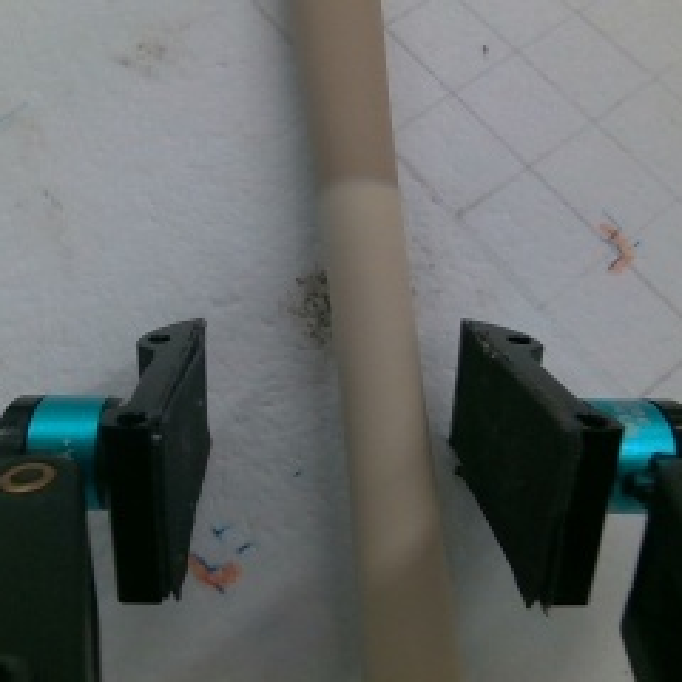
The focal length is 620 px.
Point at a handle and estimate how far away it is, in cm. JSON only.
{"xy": [382, 427], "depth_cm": 9.2}
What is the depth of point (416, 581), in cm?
8.8
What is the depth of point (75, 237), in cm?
12.4
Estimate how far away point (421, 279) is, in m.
0.120
